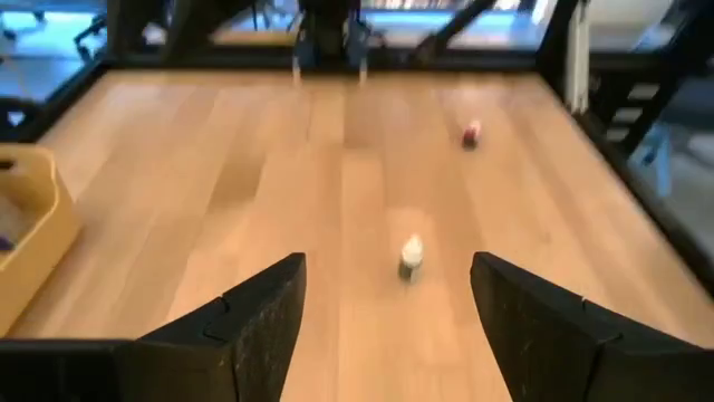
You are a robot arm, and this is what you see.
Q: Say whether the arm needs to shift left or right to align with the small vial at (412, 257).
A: right
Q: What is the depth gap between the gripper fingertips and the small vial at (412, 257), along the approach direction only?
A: 172 millimetres
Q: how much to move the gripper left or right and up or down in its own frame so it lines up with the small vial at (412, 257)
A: right by 33 millimetres, then down by 89 millimetres
